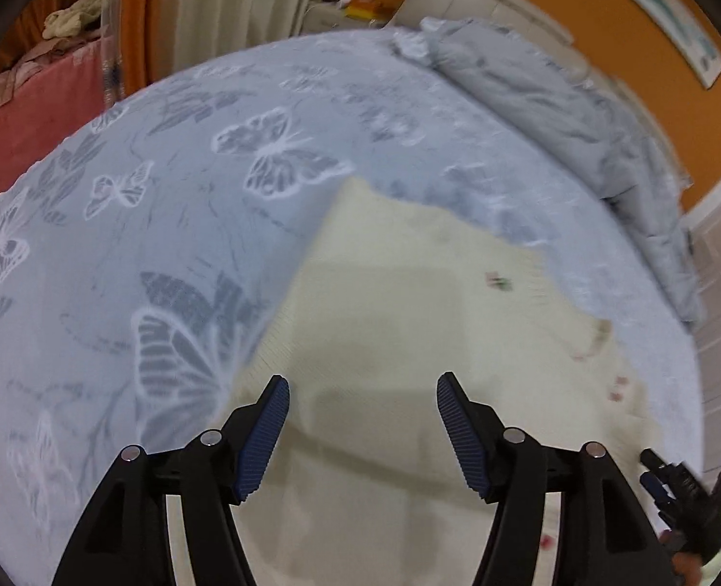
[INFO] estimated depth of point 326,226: 21.2 cm
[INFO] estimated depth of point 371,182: 25.9 cm
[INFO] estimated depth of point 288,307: 17.3 cm
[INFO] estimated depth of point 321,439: 14.2 cm
